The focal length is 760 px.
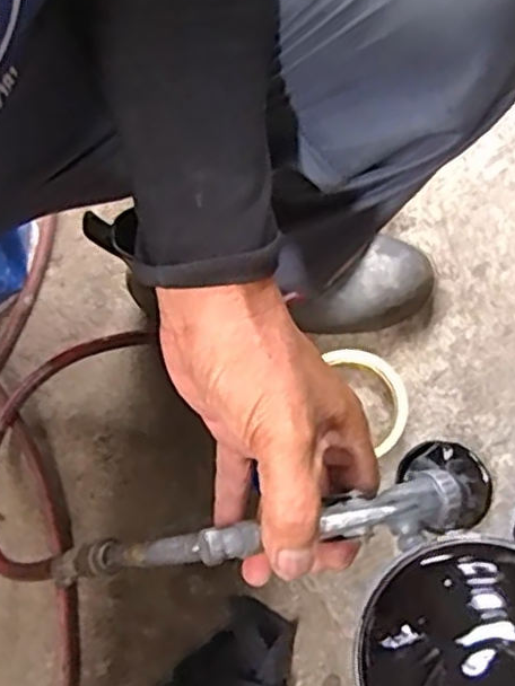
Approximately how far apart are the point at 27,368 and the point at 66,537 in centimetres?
16.0

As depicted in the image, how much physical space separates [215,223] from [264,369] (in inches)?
2.51

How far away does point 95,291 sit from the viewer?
2.356 ft

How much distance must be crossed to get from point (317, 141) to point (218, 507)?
190 mm

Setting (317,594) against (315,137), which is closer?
(315,137)

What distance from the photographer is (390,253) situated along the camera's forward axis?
0.66 m

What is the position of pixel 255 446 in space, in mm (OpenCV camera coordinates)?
(-1, 41, 309)

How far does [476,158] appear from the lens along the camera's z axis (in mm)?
717

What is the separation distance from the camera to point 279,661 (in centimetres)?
62.2

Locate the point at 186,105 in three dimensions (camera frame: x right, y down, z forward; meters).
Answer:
(-0.029, -0.096, 0.305)

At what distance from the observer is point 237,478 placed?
1.278ft

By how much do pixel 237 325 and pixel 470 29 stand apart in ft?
0.50

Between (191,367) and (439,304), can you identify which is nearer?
(191,367)

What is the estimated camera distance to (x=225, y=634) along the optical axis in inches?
24.25

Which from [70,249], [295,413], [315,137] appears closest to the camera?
[295,413]

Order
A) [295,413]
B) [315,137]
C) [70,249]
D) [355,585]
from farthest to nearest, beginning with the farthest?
1. [70,249]
2. [355,585]
3. [315,137]
4. [295,413]

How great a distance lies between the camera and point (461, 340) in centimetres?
67.8

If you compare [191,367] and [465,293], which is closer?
[191,367]

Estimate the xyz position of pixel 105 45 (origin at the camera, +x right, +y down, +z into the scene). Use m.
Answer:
(-0.063, -0.124, 0.310)

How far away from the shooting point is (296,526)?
30.5 cm

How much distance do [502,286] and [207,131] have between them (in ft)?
1.46

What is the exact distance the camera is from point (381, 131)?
13.31 inches

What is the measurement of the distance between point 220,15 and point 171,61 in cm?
2.7
